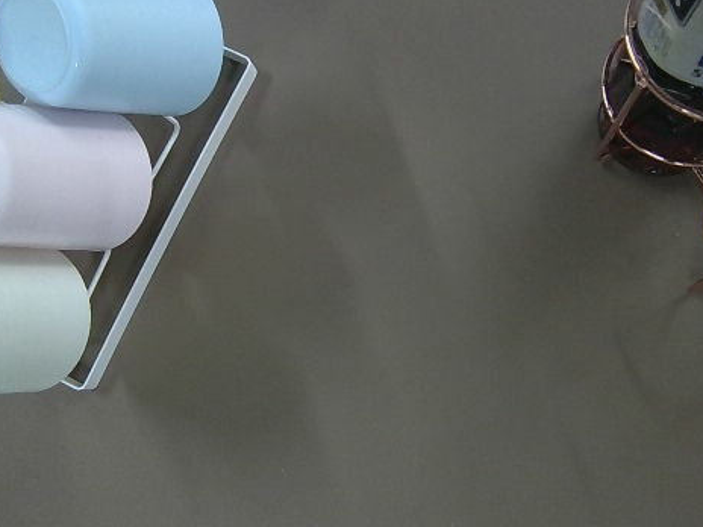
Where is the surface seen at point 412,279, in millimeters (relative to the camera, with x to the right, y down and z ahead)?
(36, 9, 417)

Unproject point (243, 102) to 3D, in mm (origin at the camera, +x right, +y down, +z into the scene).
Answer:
(-69, -104, 453)

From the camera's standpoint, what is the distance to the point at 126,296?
0.442 m

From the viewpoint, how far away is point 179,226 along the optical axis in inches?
17.60

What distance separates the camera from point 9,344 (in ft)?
1.026

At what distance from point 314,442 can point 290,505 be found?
38 mm

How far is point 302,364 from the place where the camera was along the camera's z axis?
420 millimetres

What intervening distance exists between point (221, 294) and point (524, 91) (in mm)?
222

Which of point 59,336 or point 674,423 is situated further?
point 674,423

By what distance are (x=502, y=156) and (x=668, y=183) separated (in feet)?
0.312

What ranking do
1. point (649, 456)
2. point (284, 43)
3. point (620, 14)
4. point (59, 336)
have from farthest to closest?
point (284, 43)
point (620, 14)
point (649, 456)
point (59, 336)

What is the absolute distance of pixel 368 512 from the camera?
1.312 ft

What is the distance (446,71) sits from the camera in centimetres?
43.4

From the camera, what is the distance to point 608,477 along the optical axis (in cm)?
38.3

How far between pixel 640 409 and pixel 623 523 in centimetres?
6.1

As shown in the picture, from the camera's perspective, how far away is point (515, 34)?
0.430m

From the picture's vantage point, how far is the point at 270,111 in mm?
449

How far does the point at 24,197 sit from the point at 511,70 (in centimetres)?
28.2

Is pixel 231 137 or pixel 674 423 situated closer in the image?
pixel 674 423

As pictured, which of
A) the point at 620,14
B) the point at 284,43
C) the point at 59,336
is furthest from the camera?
the point at 284,43

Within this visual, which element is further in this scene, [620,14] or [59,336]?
[620,14]

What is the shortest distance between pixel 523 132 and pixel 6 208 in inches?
11.10

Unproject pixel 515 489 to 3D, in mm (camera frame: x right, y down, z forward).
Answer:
(91, 125, 389)
